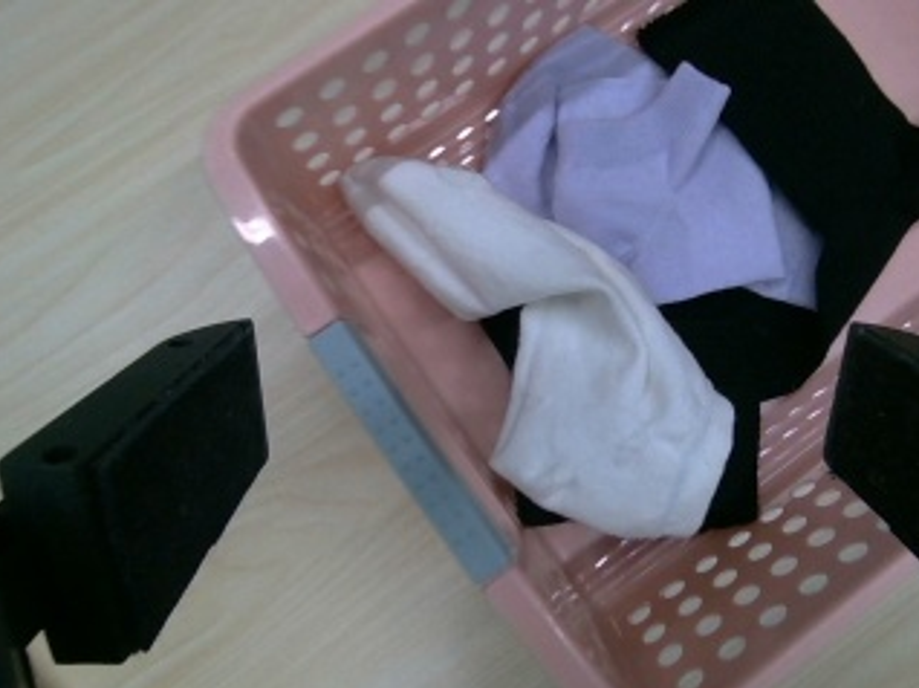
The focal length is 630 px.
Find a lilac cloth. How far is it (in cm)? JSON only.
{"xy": [619, 160], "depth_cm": 23.9}
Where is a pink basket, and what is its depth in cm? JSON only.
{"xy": [695, 614], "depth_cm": 20.3}
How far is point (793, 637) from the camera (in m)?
0.167
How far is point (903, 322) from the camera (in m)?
0.257
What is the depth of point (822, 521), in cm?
20.5
